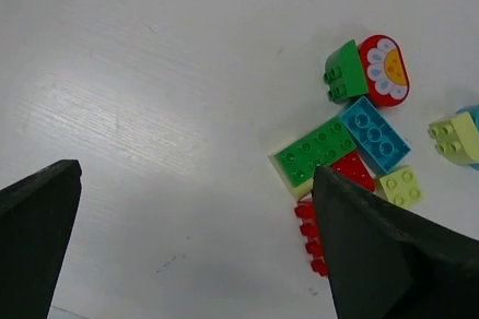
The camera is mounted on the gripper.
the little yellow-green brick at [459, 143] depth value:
367 millimetres
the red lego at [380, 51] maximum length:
61 millimetres
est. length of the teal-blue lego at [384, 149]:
63 millimetres
